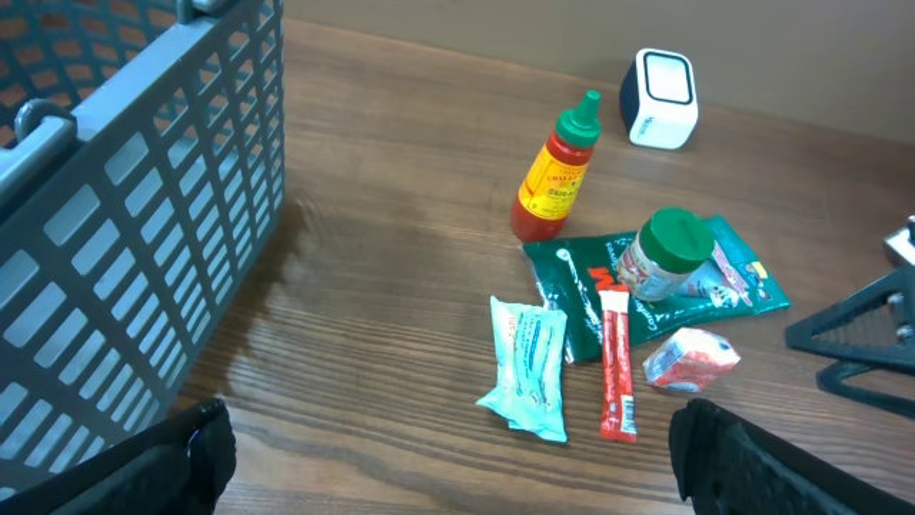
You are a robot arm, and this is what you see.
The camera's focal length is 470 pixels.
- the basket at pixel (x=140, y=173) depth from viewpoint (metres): 0.22
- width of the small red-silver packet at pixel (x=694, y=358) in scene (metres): 0.08
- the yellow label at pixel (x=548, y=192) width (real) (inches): 2
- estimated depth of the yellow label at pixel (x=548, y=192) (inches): 18
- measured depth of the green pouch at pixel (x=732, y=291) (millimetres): 519
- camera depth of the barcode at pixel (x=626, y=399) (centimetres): 42
